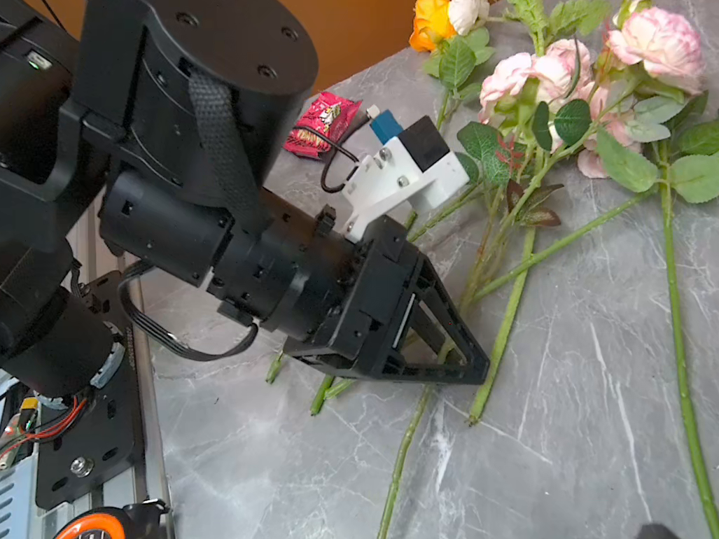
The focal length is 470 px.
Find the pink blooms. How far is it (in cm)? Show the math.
Position in the image: (651, 38)
Endpoints: (622, 25), (705, 64)
Size in the image = √((705 - 622)² + (64 - 25)²) = 92 px
True size ≈ 5.7 cm
Depth = focal length × true size / size in the image = 470 × 5.7 / 92 = 29.1 cm
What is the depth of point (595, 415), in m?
0.265
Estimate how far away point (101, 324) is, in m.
0.358
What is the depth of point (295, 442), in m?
0.298
